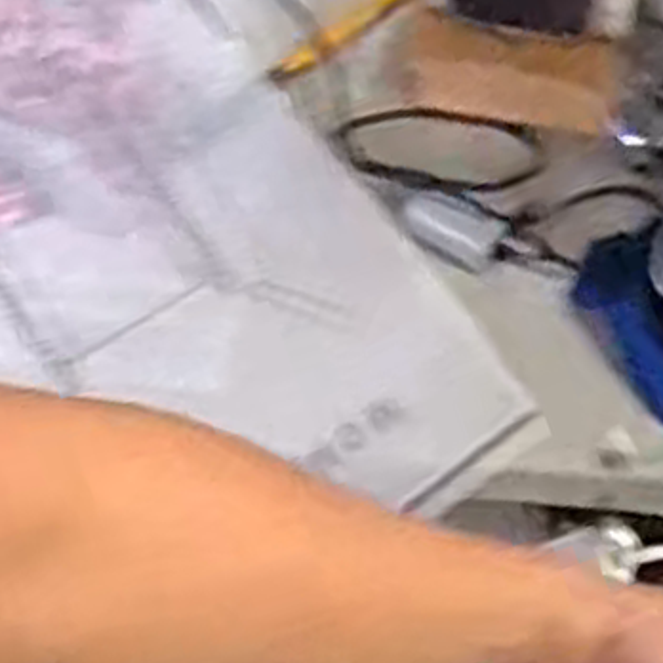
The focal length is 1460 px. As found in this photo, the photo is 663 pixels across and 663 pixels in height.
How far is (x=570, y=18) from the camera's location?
76.4 centimetres

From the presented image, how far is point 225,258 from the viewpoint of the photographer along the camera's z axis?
0.755 metres

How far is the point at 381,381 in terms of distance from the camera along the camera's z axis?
71.4 centimetres

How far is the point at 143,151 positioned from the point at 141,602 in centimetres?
41.2

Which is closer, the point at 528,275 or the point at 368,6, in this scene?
the point at 528,275

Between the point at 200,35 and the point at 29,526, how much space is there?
1.583 feet

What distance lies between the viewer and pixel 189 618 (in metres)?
0.431

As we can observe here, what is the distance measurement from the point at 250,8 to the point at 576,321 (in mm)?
280

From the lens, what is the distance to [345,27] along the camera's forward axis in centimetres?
82.8

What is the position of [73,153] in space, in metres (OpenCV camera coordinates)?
(-0.134, -0.093, 0.799)

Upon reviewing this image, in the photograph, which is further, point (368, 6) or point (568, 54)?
point (368, 6)

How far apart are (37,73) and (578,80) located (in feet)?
0.975

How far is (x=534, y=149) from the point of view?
75.8 cm

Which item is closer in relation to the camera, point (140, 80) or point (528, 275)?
point (528, 275)

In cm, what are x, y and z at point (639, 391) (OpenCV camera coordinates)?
(14.9, 2.9, 70.1)

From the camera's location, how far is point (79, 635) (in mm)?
413

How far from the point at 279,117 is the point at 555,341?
7.63 inches

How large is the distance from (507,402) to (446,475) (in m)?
0.046

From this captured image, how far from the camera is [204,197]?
0.772 metres

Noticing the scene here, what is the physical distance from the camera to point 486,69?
2.496 feet

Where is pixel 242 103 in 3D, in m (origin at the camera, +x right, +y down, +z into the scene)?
(-0.046, -0.120, 0.795)
